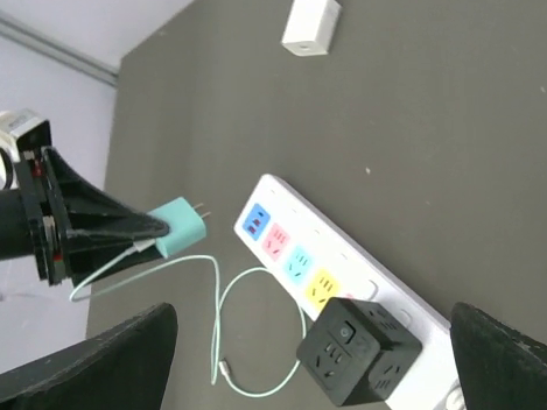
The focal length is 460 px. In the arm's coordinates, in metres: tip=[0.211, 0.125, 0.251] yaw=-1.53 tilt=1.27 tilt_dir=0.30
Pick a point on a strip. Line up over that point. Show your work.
Strip: at (418, 403)
Where the gripper would land: (532, 355)
Gap right in the image ≈ -0.080 m
Gap up in the image ≈ -0.034 m
Image right, in the arm's axes = (cos(yaw), sin(yaw)) = (cos(-1.53), sin(-1.53)) = (0.041, -0.999)
Image up, in the arm's axes = (-sin(yaw), cos(yaw)) = (0.999, 0.041)
Move = gap right × image right + gap up × image up = -0.080 × (0.041, -0.999) + (-0.034) × (0.999, 0.041) = (-0.037, 0.079) m
Target = tip + move = (0.211, 0.125) + (-0.037, 0.079) = (0.174, 0.204) m
Distance to move = √((-0.037)² + 0.079²) = 0.087 m
Lined up to begin with (within 0.02 m)? 0.087 ≥ 0.02, so no
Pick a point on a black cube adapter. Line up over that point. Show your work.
Black cube adapter: at (359, 353)
Where the gripper would land: (532, 355)
Gap right in the image ≈ -0.090 m
Gap up in the image ≈ 0.001 m
Image right, in the arm's axes = (cos(yaw), sin(yaw)) = (cos(-1.53), sin(-1.53)) = (0.041, -0.999)
Image up, in the arm's axes = (-sin(yaw), cos(yaw)) = (0.999, 0.041)
Move = gap right × image right + gap up × image up = -0.090 × (0.041, -0.999) + 0.001 × (0.999, 0.041) = (-0.003, 0.090) m
Target = tip + move = (0.211, 0.125) + (-0.003, 0.090) = (0.208, 0.215) m
Distance to move = √((-0.003)² + 0.090²) = 0.090 m
Lined up to begin with (within 0.02 m)? 0.090 ≥ 0.02, so no
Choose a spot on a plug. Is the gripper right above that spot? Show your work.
Plug: at (182, 227)
Where the gripper would land: (532, 355)
Gap right in the image ≈ -0.245 m
Gap up in the image ≈ 0.115 m
Image right, in the arm's axes = (cos(yaw), sin(yaw)) = (cos(-1.53), sin(-1.53)) = (0.041, -0.999)
Image up, in the arm's axes = (-sin(yaw), cos(yaw)) = (0.999, 0.041)
Move = gap right × image right + gap up × image up = -0.245 × (0.041, -0.999) + 0.115 × (0.999, 0.041) = (0.105, 0.249) m
Target = tip + move = (0.211, 0.125) + (0.105, 0.249) = (0.316, 0.374) m
Distance to move = √(0.105² + 0.249²) = 0.270 m
Lined up (within 0.02 m)? 0.270 ≥ 0.02, so no
